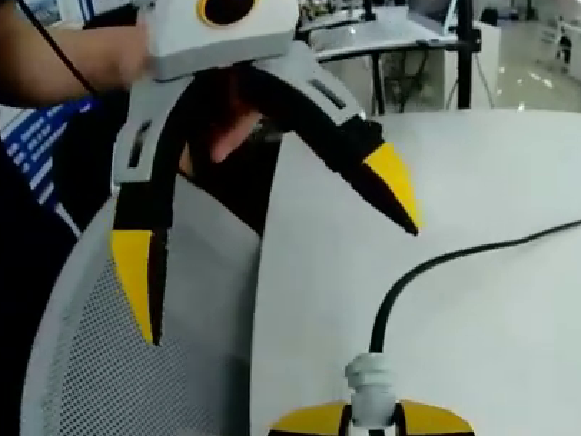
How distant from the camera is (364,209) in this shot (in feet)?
1.174

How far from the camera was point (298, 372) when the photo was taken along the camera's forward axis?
23.6cm

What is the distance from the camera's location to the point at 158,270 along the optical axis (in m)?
0.124

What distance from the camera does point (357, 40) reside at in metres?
0.505

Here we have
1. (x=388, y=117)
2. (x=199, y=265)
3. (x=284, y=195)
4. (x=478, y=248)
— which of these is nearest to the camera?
(x=478, y=248)

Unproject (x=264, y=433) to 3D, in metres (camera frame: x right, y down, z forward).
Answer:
(-0.032, 0.173, 0.203)

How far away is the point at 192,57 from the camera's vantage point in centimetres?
12.8

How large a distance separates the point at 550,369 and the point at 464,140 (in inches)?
14.51

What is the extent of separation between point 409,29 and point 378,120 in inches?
8.99

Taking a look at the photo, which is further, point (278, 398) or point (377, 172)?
point (278, 398)

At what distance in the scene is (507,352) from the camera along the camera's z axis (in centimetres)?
18.5

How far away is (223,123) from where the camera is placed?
18.5 centimetres

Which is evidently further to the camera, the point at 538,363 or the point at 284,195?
the point at 284,195

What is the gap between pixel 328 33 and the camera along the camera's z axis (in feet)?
2.131

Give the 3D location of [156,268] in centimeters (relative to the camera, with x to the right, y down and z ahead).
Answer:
(-6.0, 2.0, 12.3)

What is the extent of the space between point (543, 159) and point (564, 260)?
0.690 feet

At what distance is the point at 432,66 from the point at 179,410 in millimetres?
2314
